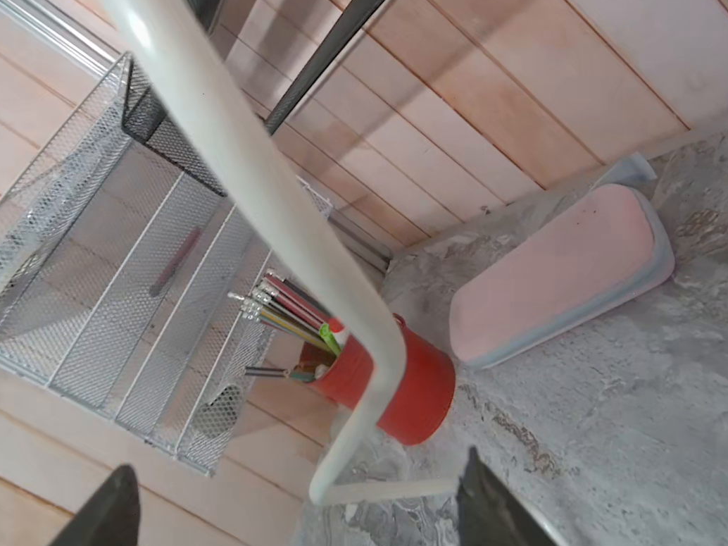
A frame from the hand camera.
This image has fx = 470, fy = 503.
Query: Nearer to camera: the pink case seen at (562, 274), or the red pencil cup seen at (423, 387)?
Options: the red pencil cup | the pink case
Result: the pink case
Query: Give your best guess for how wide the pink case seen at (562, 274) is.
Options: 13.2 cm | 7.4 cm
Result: 7.4 cm
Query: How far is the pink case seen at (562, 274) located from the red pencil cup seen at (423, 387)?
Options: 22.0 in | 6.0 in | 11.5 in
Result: 6.0 in
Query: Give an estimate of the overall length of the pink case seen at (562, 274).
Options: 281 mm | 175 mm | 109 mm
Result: 175 mm
